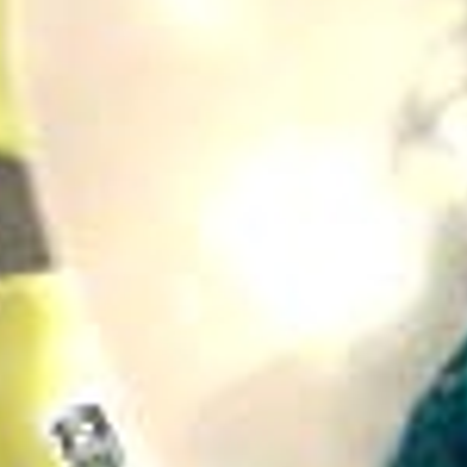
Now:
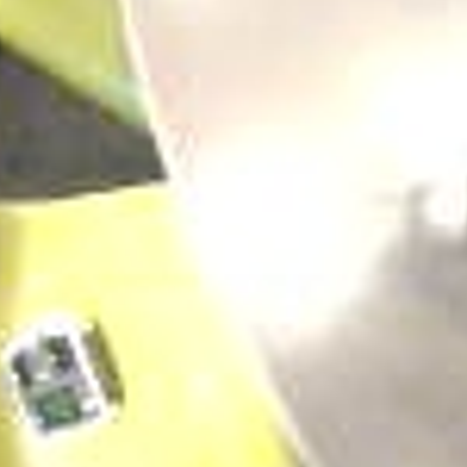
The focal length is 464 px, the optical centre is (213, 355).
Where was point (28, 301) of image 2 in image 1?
[64, 372]
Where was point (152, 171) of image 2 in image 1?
hidden
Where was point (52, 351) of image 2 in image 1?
[89, 418]
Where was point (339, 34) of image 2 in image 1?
[222, 157]
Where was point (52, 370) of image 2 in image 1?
[90, 435]
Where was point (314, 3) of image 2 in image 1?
[193, 117]
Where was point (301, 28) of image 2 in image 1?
[183, 153]
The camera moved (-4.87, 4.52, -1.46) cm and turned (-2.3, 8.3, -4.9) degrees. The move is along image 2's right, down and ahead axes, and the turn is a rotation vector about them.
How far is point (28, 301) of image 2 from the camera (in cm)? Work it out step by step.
Match in image 1: (64, 372)
Lens distortion: too large to triangulate
Depth by eye ≈ 63.3 cm
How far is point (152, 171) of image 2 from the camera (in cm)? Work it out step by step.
Match in image 1: hidden, so can't triangulate
Depth by eye ≈ 110.4 cm
